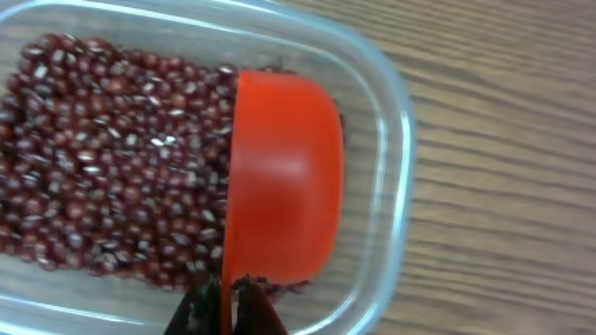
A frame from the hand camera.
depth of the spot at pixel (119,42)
Close to 0.165 meters.
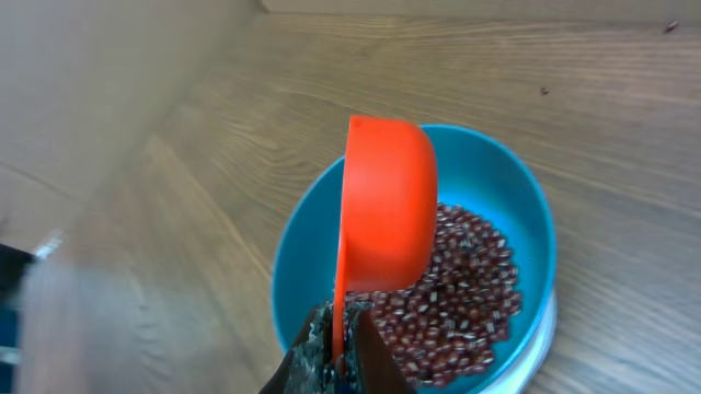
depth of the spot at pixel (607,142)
Close to 0.267 meters.
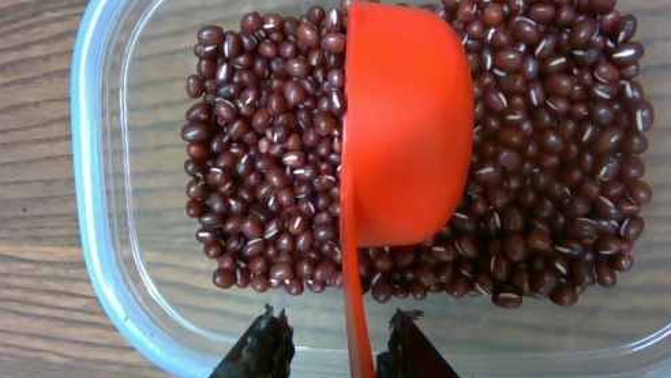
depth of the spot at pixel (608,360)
Close to 0.157 meters.
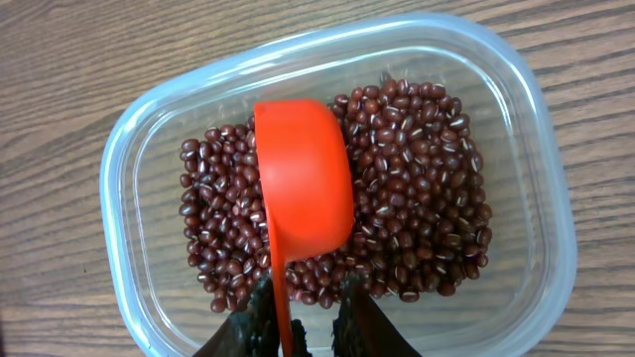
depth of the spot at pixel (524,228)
Close to 0.159 meters.
